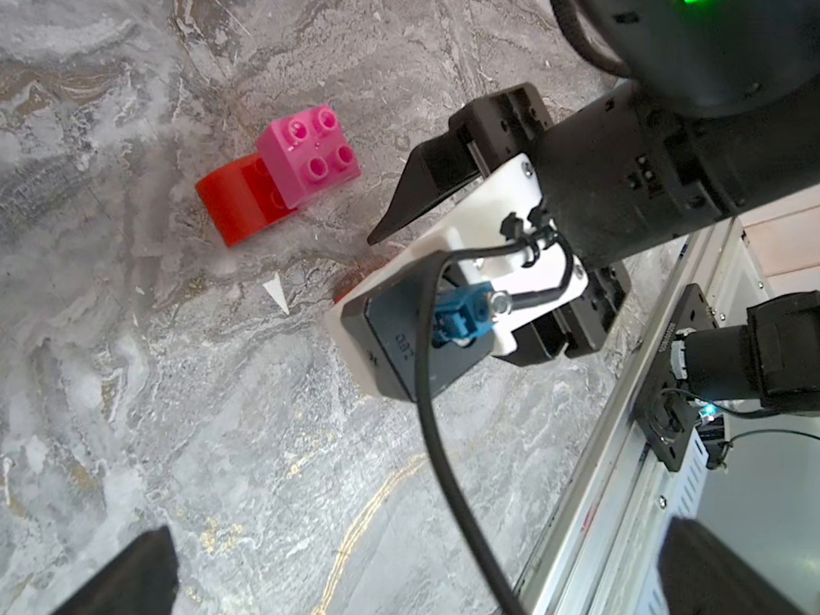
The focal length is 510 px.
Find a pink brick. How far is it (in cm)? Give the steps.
Pixel: (304, 148)
Edge pixels: (269, 172), (344, 134)
Size in the image = sqrt((344 - 269)^2 + (172 - 134)^2) = 84 px
Real size: about 3.6 cm
Depth = focal length * real size / size in the image = 510 * 3.6 / 84 = 21.9 cm
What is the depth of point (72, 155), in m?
0.210
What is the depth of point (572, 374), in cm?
38.7
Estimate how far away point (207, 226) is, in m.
0.239
